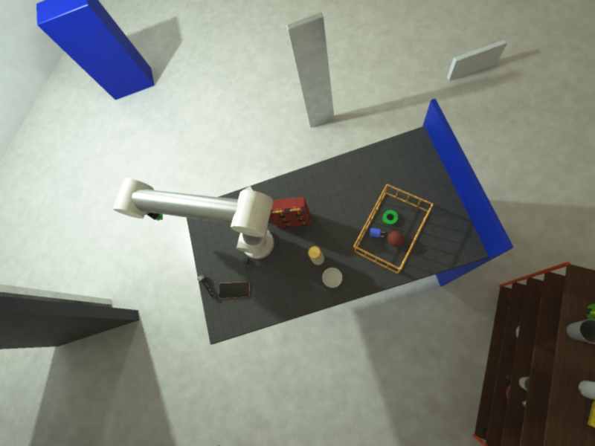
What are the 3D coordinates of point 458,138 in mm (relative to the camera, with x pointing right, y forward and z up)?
(1160, 2491, 608)

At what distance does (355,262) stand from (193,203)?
71.3 centimetres

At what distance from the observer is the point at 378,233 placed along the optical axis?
1468 mm

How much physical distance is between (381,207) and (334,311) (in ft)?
3.296

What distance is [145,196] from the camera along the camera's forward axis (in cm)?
121.7

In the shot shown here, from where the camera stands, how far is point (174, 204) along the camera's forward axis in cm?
116.4

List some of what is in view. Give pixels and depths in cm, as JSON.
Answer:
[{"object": "can", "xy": [316, 255], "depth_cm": 136.6}, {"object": "bolt", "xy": [206, 285], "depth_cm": 151.5}, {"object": "bowl", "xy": [332, 277], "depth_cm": 145.9}, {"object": "ball", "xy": [396, 238], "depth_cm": 140.2}]

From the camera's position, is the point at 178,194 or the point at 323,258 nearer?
the point at 178,194

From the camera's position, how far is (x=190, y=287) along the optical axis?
2488 mm

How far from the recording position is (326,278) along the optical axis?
145.9cm

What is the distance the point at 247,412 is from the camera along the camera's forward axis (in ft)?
7.142

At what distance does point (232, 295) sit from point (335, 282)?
452 millimetres

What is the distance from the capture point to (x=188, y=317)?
7.947ft

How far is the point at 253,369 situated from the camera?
2.248 m

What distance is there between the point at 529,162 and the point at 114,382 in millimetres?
3213

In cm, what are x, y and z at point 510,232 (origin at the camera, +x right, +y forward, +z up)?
(138.1, 224.1, -6.0)

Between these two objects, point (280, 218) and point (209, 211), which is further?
point (280, 218)
